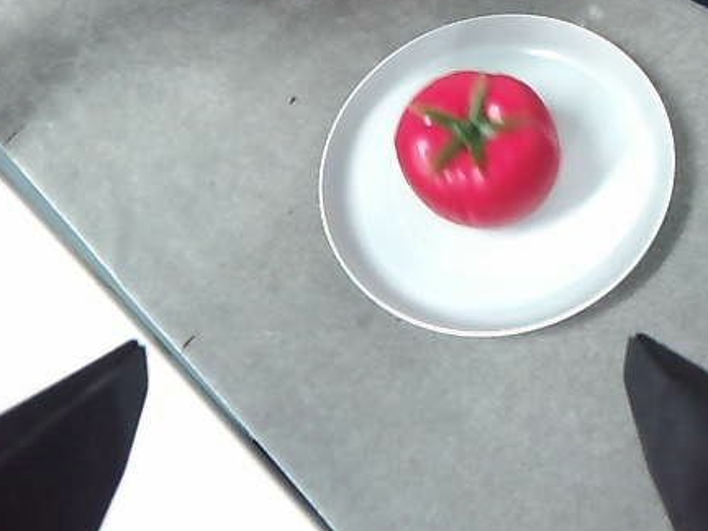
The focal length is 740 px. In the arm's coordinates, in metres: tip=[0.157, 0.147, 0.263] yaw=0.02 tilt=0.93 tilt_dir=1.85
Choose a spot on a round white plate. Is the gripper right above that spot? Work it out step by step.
Round white plate: pixel (521, 276)
Going straight down, the gripper lands at: (563, 510)
Gap right in the picture ≈ -0.008 m
Gap up in the picture ≈ 0.107 m
Picture right, in the arm's axes = (cos(yaw), sin(yaw)) = (cos(0.02), sin(0.02)) = (1.000, 0.020)
Picture up, in the arm's axes = (-sin(yaw), cos(yaw)) = (-0.020, 1.000)
Move = gap right × picture right + gap up × picture up = -0.008 × (1.000, 0.020) + 0.107 × (-0.020, 1.000) = (-0.010, 0.107) m
Target = tip + move = (0.157, 0.147) + (-0.010, 0.107) = (0.147, 0.254) m
Length of the move = √((-0.010)² + 0.107²) = 0.107 m
Lined up (within 0.02 m)? 0.107 ≥ 0.02, so no
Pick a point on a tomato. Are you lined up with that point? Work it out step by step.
Tomato: pixel (477, 143)
Going straight down, the gripper lands at: (563, 510)
Gap right in the picture ≈ -0.015 m
Gap up in the picture ≈ 0.152 m
Picture right, in the arm's axes = (cos(yaw), sin(yaw)) = (cos(0.02), sin(0.02)) = (1.000, 0.020)
Picture up, in the arm's axes = (-sin(yaw), cos(yaw)) = (-0.020, 1.000)
Move = gap right × picture right + gap up × picture up = -0.015 × (1.000, 0.020) + 0.152 × (-0.020, 1.000) = (-0.018, 0.152) m
Target = tip + move = (0.157, 0.147) + (-0.018, 0.152) = (0.139, 0.299) m
Length of the move = √((-0.018)² + 0.152²) = 0.153 m
Lined up (within 0.02 m)? 0.153 ≥ 0.02, so no
